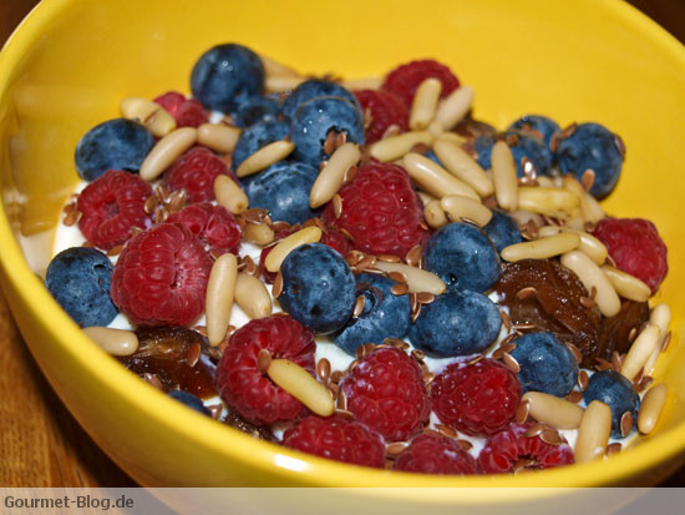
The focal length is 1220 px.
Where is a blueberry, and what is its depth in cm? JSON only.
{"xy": [456, 324], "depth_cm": 20.7}
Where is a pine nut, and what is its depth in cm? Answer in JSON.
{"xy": [221, 297], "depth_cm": 20.8}
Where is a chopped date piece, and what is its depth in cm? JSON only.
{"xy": [551, 303], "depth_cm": 21.7}
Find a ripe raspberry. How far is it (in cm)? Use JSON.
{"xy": [255, 382], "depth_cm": 19.4}
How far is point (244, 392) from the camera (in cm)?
19.4
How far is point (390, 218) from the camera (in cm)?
22.0
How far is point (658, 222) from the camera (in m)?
0.24
